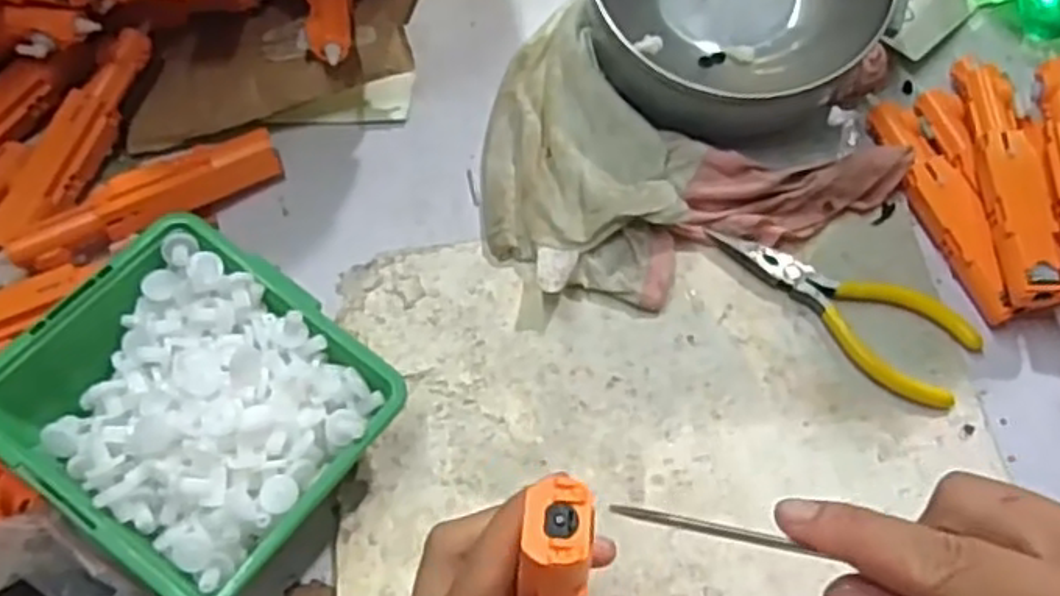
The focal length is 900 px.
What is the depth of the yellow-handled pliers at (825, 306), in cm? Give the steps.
Opposite edges: (709, 231), (952, 406)
Real size across the line of sight ≈ 13.8 cm
Size in the image = √((952 - 709)² + (406 - 231)²) = 299 px
Depth = focal length · real size / size in the image = 900 · 13.8 / 299 = 41.5 cm
